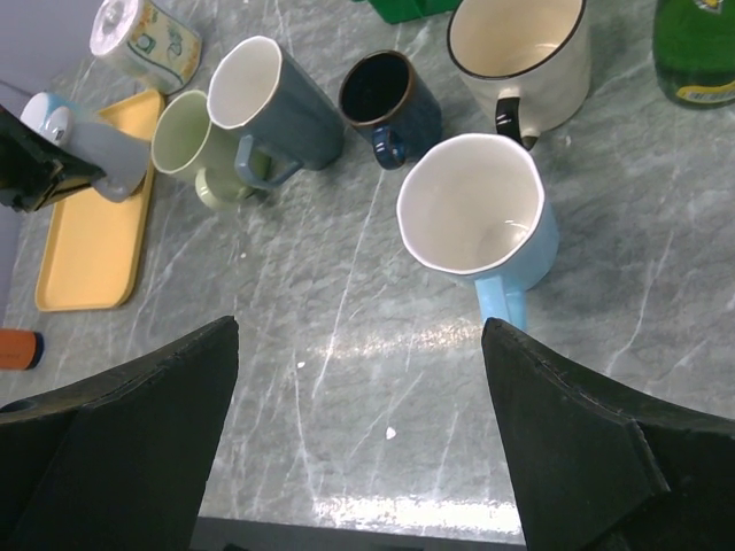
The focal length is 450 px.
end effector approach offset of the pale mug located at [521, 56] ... 0.283m
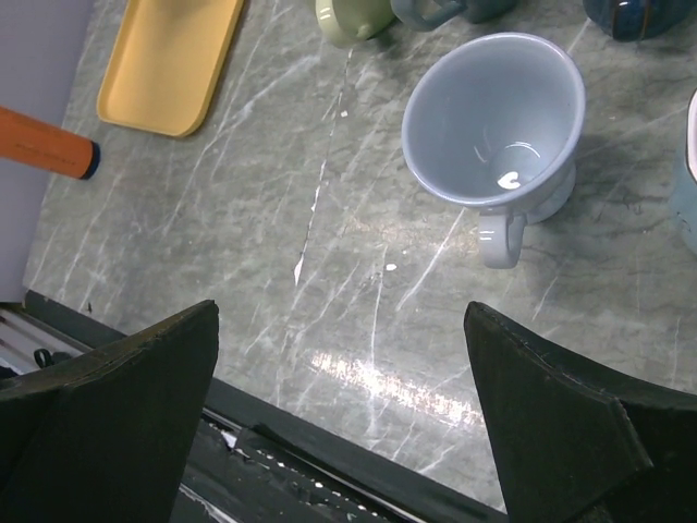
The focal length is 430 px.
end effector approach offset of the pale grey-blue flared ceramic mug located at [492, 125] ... 0.143m
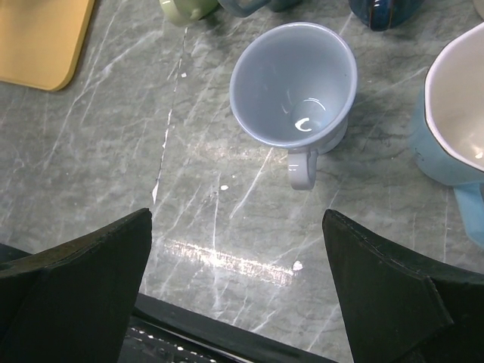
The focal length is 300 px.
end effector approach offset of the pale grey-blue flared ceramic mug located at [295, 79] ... 0.137m
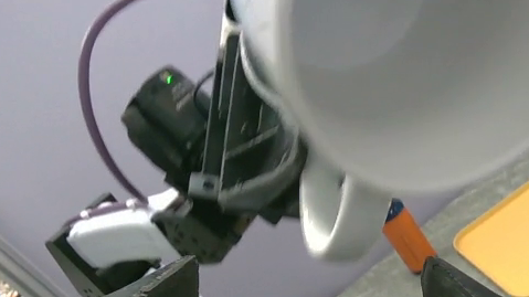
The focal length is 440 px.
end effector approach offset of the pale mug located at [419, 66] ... 0.052m
